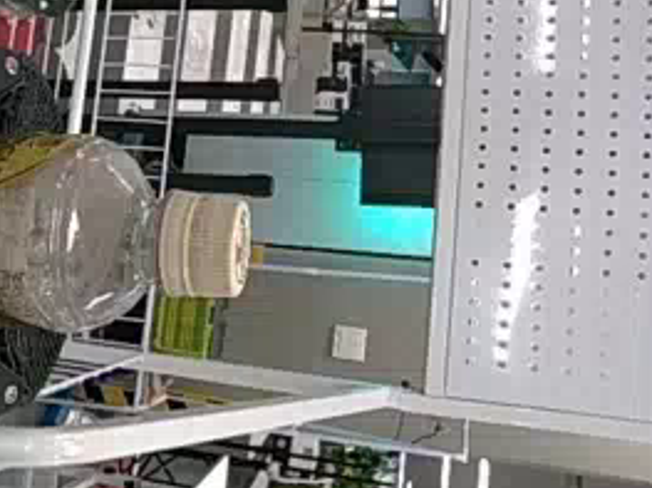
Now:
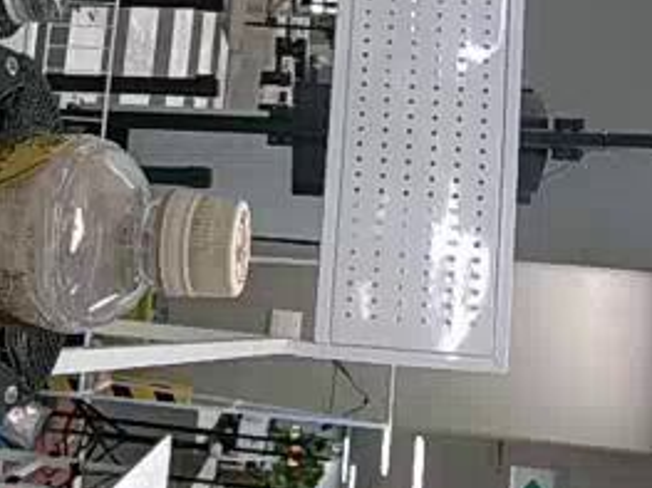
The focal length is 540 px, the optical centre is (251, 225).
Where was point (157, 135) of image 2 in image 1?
[216, 141]
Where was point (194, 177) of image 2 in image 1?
[256, 185]
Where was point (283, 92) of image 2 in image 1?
[339, 99]
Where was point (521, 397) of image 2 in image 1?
hidden
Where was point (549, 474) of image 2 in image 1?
out of view
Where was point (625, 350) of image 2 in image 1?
out of view
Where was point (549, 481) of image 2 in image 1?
out of view
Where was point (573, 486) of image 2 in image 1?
out of view
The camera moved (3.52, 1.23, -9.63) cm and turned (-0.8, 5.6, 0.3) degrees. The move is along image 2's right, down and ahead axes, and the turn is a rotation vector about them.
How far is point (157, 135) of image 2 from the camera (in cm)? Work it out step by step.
Match in image 1: (216, 141)
Lens distortion: small
With the camera's turn undone = (216, 141) rotated by (0.8, -5.6, -0.3) degrees = (162, 133)
Shift in x = 162 - 157 = 5 px, too small to triangulate
Depth by eye ≈ 241.0 cm
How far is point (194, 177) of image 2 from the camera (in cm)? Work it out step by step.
Match in image 1: (256, 185)
Lens distortion: small
With the camera's turn undone = (256, 185) rotated by (0.8, -5.6, -0.3) degrees = (203, 177)
Shift in x = 203 - 194 = 9 px, too small to triangulate
Depth by eye ≈ 179.5 cm
